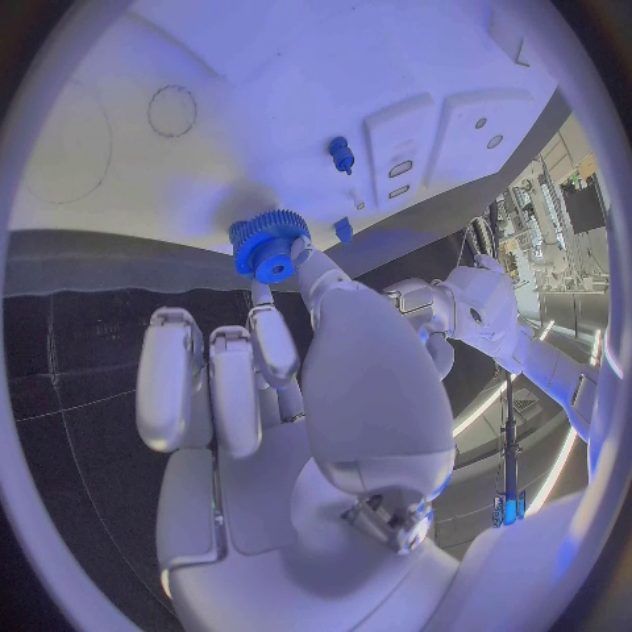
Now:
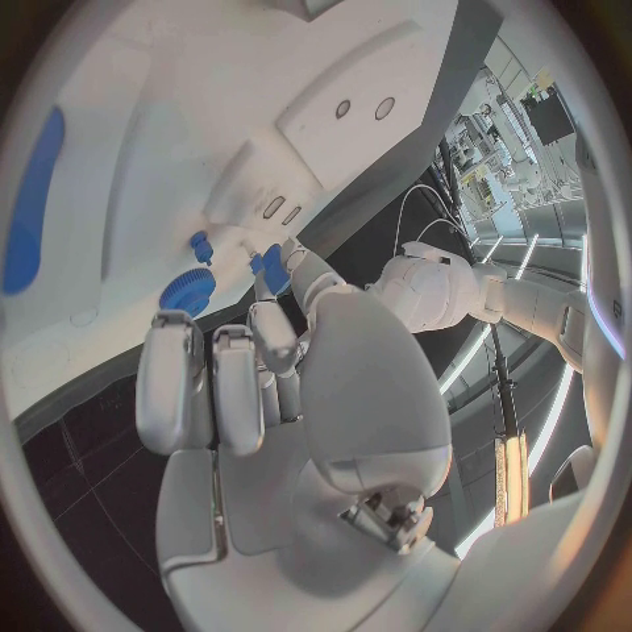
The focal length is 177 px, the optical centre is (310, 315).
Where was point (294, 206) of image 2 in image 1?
[407, 182]
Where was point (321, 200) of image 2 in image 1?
[416, 196]
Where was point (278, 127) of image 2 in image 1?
[446, 102]
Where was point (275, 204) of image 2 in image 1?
[403, 167]
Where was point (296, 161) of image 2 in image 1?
[434, 141]
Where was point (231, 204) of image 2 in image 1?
[388, 133]
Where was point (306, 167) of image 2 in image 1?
[434, 152]
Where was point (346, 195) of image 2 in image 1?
[427, 206]
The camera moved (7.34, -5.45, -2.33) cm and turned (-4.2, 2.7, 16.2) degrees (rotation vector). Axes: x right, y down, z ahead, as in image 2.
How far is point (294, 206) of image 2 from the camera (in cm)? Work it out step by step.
In image 1: (407, 182)
Lens distortion: too large to triangulate
Depth ≈ 16.6 cm
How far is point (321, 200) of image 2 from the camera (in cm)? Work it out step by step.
In image 1: (416, 196)
Lens distortion: too large to triangulate
Depth ≈ 20.5 cm
